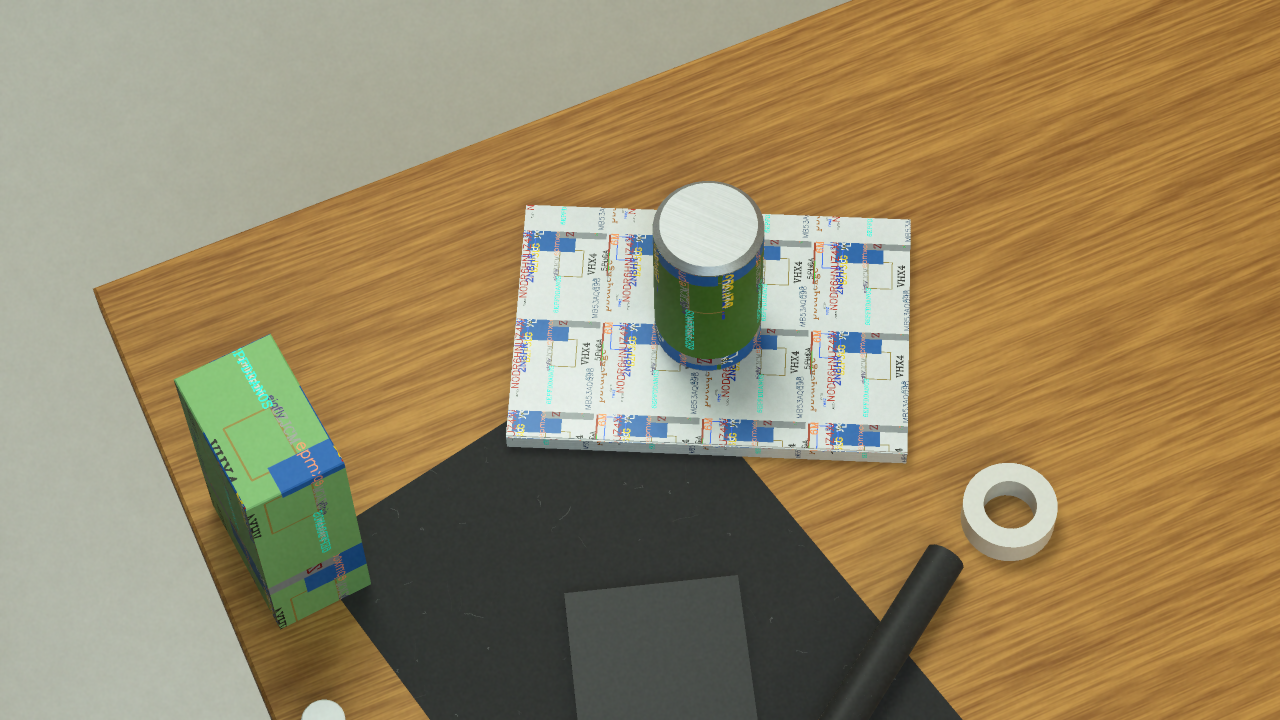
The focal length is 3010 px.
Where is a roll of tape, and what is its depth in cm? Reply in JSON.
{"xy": [1018, 487], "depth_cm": 181.7}
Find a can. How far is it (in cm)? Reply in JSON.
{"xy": [708, 275], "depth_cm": 175.6}
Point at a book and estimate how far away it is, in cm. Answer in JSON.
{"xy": [754, 406], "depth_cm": 184.7}
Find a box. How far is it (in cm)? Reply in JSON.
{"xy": [275, 480], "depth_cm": 166.3}
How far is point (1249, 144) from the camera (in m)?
1.951
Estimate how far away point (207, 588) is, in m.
2.632
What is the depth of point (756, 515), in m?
1.825
